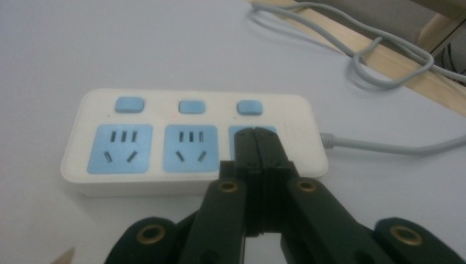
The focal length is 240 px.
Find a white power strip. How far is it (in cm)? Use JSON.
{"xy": [151, 142], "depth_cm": 15.2}
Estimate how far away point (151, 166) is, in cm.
14.3
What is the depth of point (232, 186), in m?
0.074
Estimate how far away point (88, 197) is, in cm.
15.6
